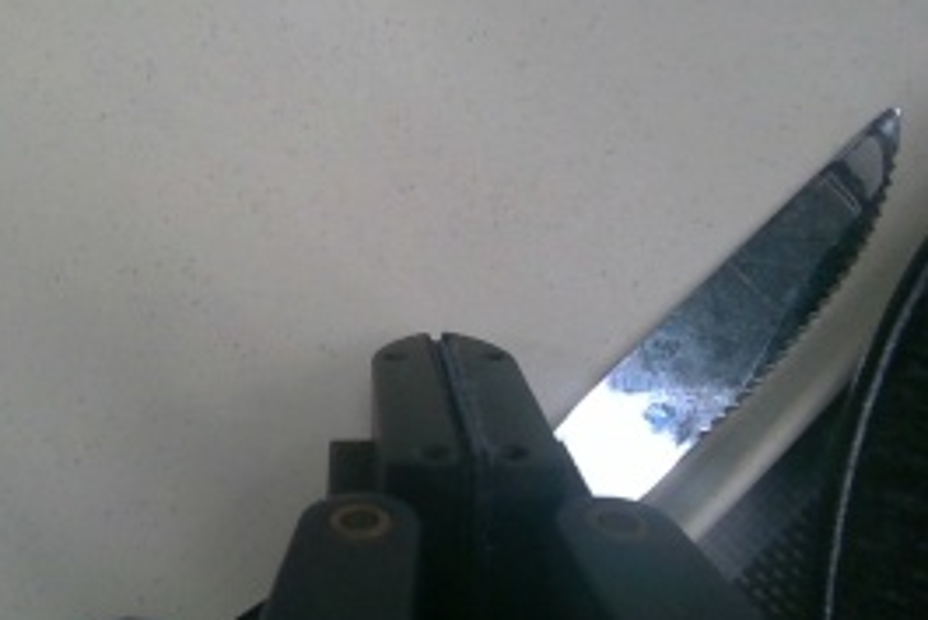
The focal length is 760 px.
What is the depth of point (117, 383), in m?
0.122
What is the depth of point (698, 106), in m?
0.116
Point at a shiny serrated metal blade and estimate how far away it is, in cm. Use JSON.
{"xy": [719, 341], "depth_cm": 11.1}
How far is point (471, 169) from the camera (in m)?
0.119
